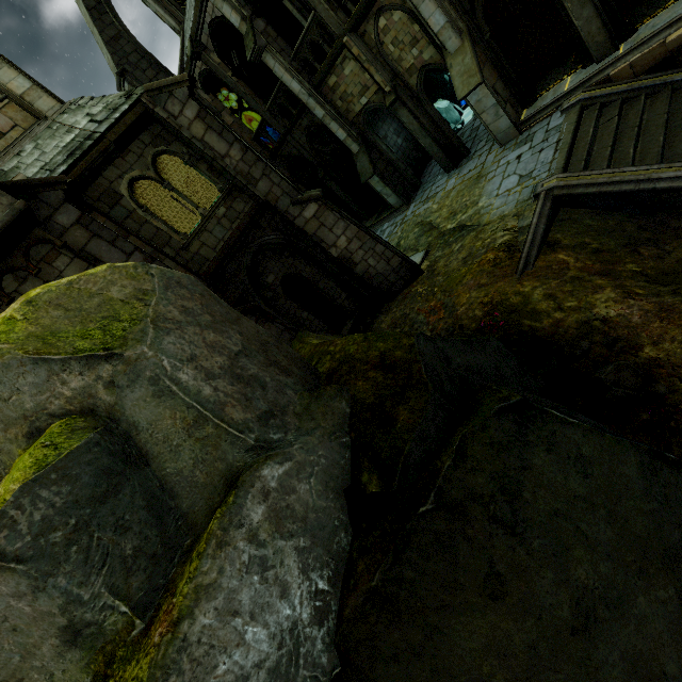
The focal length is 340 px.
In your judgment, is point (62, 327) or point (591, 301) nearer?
point (62, 327)

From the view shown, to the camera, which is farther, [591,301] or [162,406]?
[591,301]

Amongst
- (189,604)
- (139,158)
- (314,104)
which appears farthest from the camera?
(314,104)

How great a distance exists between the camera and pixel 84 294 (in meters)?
3.41

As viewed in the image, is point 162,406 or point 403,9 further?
point 403,9

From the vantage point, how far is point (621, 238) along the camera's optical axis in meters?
8.15

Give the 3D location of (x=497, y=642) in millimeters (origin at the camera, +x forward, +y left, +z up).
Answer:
(2730, -1250, -2410)

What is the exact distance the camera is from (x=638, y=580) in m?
3.01

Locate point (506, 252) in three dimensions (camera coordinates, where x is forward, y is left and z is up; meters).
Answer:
(9.02, -4.38, 2.35)

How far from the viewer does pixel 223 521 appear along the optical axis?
279 cm

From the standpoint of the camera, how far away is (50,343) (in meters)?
3.01

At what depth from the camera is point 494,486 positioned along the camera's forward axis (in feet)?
10.3

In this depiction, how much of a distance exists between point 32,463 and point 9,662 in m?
1.42

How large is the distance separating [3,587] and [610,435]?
17.0 feet

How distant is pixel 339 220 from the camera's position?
10461 mm

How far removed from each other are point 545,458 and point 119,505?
12.5 feet

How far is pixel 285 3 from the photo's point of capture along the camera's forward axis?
15086mm

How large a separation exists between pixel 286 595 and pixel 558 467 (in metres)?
2.69

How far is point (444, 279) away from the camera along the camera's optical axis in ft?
33.4

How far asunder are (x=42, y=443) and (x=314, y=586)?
2.50 meters

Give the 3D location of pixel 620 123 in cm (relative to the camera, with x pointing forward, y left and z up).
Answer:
(955, -783, 610)

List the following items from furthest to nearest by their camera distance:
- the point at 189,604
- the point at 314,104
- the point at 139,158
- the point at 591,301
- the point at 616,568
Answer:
the point at 314,104
the point at 139,158
the point at 591,301
the point at 616,568
the point at 189,604

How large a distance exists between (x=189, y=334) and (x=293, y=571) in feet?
7.89
